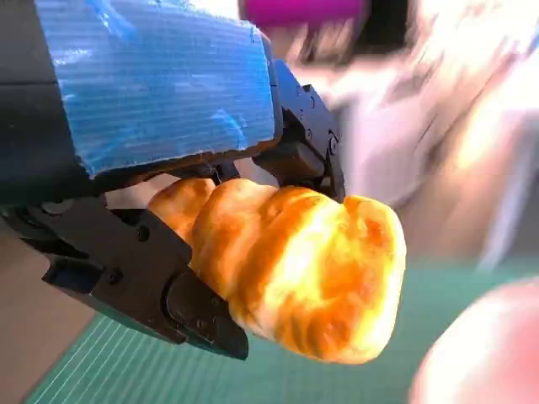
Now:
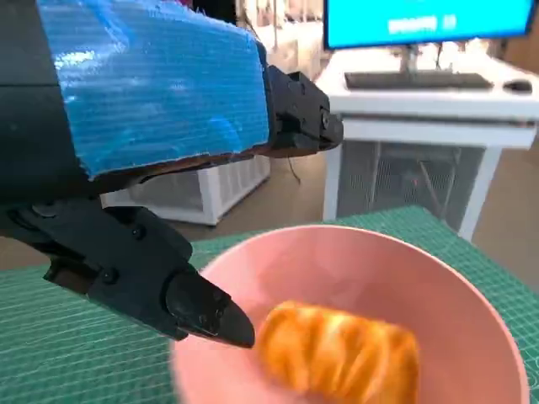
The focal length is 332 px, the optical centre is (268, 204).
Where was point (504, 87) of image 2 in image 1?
out of view
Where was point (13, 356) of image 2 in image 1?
[158, 358]
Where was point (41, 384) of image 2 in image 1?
out of view
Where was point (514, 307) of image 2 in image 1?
out of view
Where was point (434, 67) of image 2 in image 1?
out of view
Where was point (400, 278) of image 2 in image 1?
out of view
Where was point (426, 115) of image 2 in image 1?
out of view
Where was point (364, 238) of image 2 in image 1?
out of view
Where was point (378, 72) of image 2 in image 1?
out of view
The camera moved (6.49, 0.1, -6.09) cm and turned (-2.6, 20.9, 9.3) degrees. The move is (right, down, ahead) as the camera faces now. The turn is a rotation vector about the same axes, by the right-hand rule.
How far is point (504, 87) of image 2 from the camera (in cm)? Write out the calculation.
In image 1: out of view, so can't triangulate
Depth ≈ 92.7 cm
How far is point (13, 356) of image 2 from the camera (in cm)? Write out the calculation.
In image 1: (158, 358)
Lens distortion: small
With the camera's turn undone = (158, 358) rotated by (2.6, -20.9, -9.3) degrees = (36, 398)
Shift in y = 398 - 356 = 42 px
Pixels from centre = 398 - 204 = 194 px
Depth = (focal length × move down - pixels from centre × move ahead) / shift = (332 × 0.1 - 194 × (-6.09)) / 42 = (33.2 - (-1181.46)) / 42 = 1214.66 / 42 = 28.9 cm
